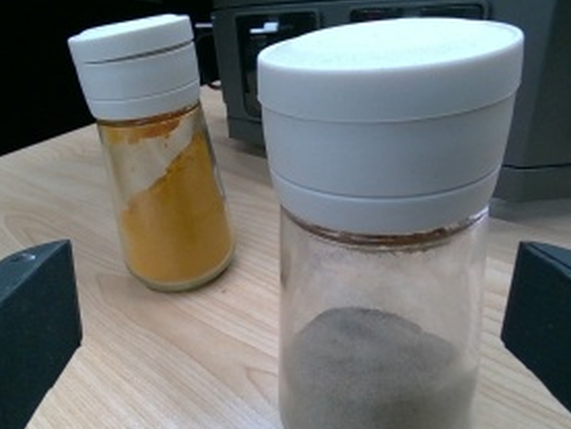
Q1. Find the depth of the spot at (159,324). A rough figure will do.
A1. ~8 inches

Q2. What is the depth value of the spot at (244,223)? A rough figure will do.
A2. ~12 inches

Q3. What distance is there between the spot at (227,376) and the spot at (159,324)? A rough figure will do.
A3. ~2 inches

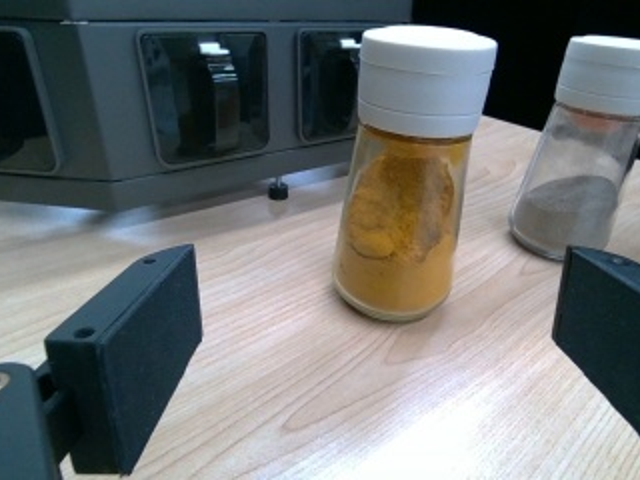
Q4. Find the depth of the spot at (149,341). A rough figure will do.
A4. ~3 inches

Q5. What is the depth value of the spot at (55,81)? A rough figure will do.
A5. ~9 inches

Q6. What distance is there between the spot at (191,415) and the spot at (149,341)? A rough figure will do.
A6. ~4 inches

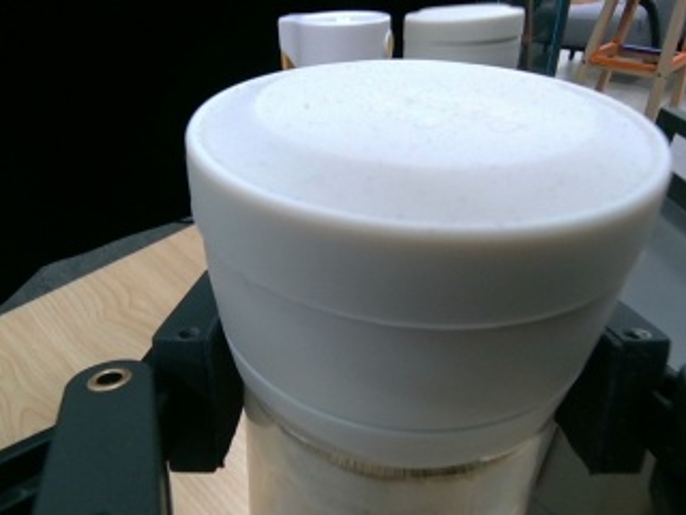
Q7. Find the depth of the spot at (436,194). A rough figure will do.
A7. ~2 inches

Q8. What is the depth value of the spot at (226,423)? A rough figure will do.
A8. ~3 inches

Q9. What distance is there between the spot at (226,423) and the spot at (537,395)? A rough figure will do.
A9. ~2 inches

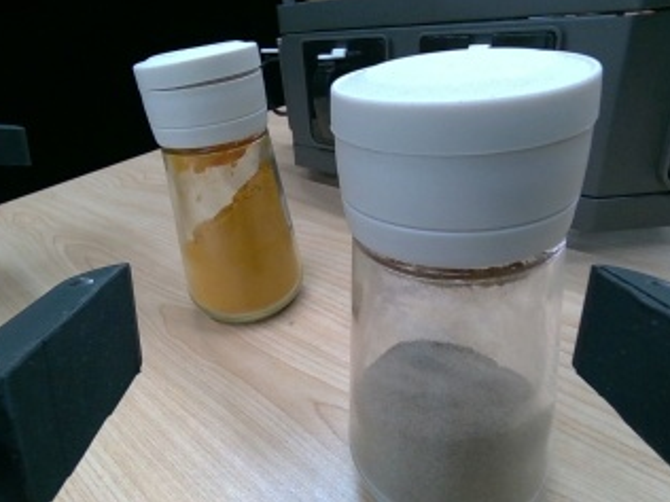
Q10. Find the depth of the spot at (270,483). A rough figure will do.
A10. ~6 inches

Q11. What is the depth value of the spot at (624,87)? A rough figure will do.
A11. ~9 inches

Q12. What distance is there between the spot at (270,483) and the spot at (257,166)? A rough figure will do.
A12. ~5 inches

